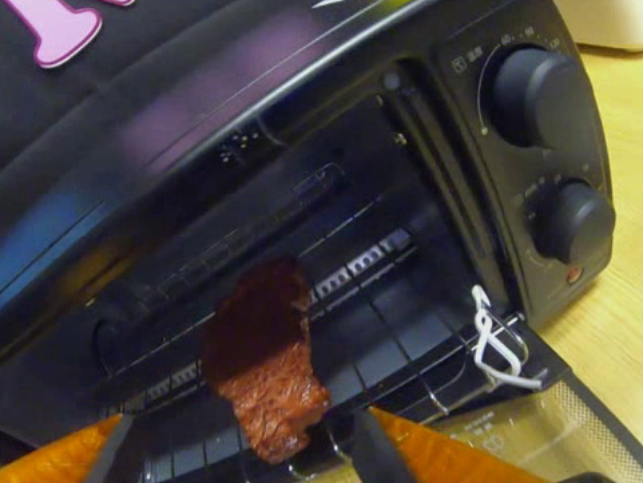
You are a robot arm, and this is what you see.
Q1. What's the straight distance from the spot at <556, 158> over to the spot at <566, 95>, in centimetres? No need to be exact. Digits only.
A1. 3

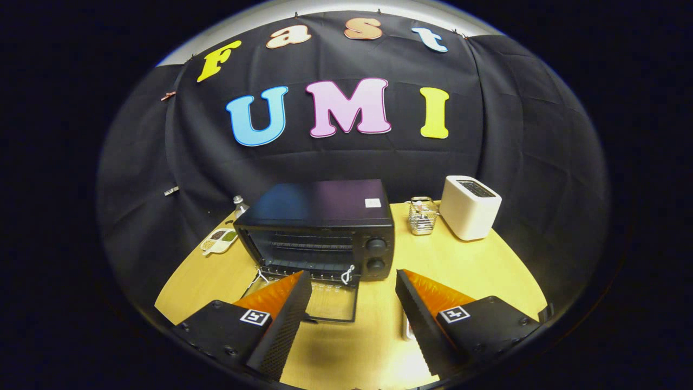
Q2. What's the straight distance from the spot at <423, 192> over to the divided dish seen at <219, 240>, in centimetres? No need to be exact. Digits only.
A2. 99

